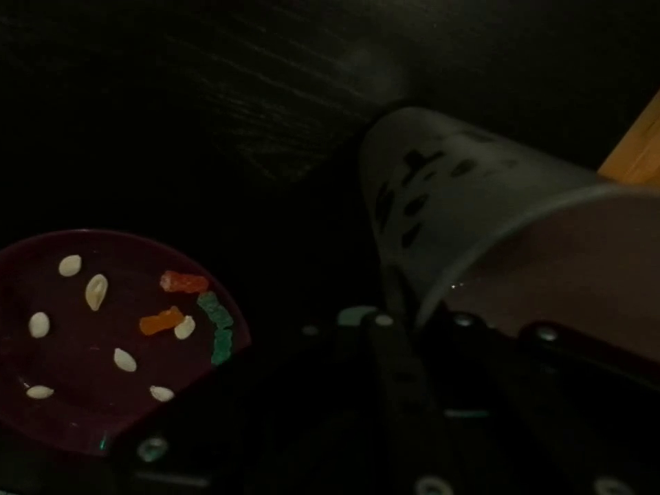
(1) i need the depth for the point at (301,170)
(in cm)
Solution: The camera is 30.4 cm from the point at (301,170).
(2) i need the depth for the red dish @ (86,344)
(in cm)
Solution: The camera is 33.6 cm from the red dish @ (86,344).
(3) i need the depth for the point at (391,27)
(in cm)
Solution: The camera is 27.3 cm from the point at (391,27).
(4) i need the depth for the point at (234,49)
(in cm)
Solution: The camera is 26.6 cm from the point at (234,49).
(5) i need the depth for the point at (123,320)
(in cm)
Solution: The camera is 33.2 cm from the point at (123,320).
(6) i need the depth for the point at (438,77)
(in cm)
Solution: The camera is 29.0 cm from the point at (438,77).
